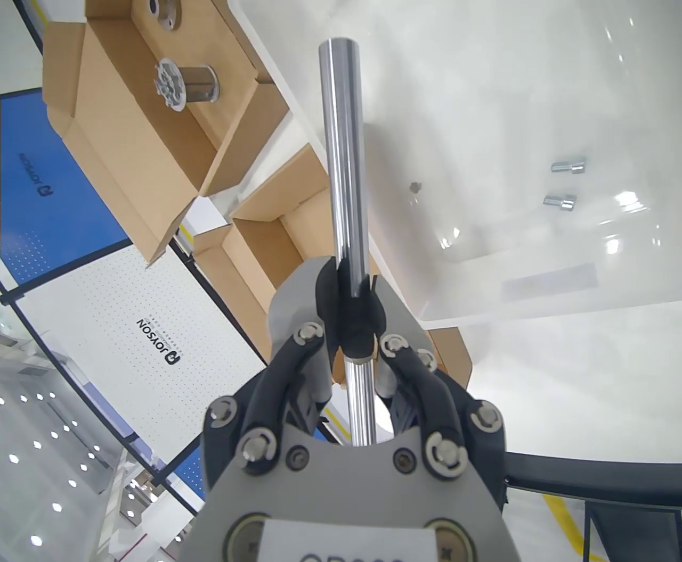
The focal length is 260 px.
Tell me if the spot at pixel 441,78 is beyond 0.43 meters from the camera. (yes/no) No
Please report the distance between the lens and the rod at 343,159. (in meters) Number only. 0.112
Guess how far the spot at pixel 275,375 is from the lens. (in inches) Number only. 3.1
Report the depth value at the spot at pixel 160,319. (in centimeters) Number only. 177.7
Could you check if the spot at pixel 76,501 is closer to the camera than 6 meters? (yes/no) Yes
